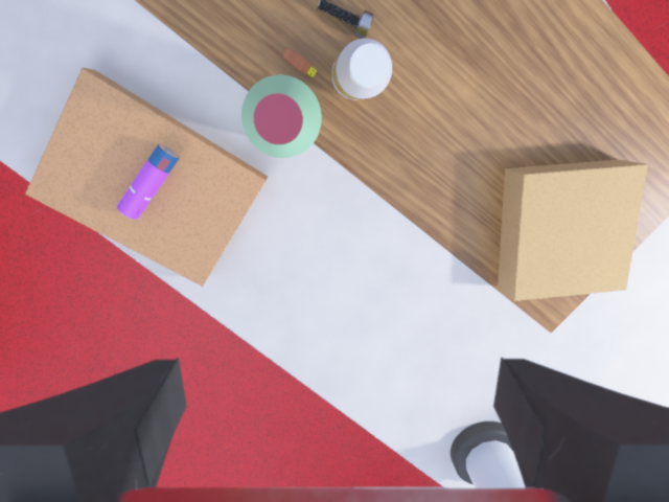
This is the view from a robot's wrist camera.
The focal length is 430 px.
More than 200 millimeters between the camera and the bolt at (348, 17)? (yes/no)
yes
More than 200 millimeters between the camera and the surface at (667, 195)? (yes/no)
yes
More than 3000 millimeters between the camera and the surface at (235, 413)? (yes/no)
no
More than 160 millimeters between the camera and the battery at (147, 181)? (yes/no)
yes
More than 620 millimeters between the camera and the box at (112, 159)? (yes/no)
no
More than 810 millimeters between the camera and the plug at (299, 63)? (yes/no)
no
